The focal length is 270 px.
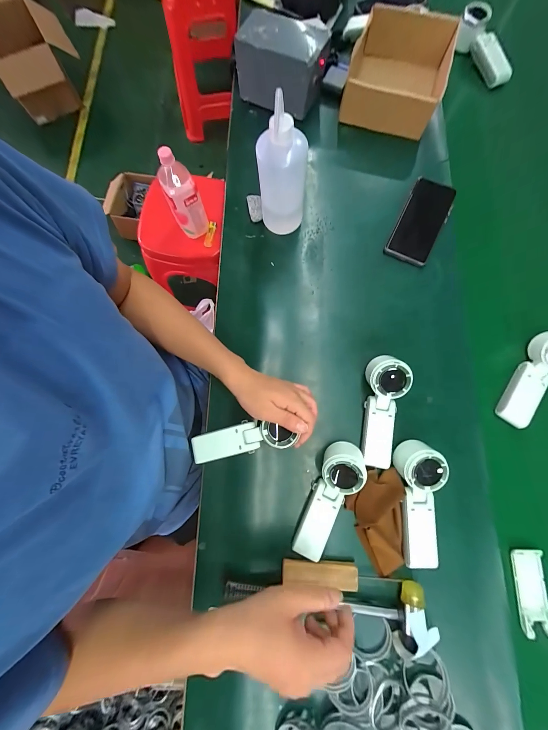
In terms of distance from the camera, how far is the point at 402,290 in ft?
1.526

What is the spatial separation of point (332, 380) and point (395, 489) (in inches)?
7.15

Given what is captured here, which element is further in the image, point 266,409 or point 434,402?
point 434,402

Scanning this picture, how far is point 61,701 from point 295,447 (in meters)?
0.362

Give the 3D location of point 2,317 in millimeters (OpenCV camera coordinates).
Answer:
(-177, -31, 174)

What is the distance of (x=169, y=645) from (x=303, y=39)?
0.892 metres

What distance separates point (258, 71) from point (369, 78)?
0.816ft

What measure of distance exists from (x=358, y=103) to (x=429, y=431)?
23.89 inches

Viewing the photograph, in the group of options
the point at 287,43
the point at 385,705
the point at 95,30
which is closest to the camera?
the point at 385,705

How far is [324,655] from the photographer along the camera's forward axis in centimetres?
25.6

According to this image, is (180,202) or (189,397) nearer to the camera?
(189,397)

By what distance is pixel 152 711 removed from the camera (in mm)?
595

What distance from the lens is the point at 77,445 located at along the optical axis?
223 mm

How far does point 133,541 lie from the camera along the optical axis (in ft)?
1.321

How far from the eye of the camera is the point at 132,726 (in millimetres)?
578

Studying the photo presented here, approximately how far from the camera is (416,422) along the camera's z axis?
44.1cm

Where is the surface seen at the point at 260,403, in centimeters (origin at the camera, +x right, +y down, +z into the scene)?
(-1.9, 5.3, 36.7)

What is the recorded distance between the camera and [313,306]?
470 mm

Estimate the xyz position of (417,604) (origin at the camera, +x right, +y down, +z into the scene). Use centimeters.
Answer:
(18.9, 31.6, 35.2)

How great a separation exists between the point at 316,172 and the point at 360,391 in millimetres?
426

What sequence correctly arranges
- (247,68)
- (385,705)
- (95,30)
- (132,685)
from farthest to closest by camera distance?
1. (95,30)
2. (247,68)
3. (385,705)
4. (132,685)

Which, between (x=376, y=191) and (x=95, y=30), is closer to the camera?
(x=376, y=191)

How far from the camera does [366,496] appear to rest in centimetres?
39.1
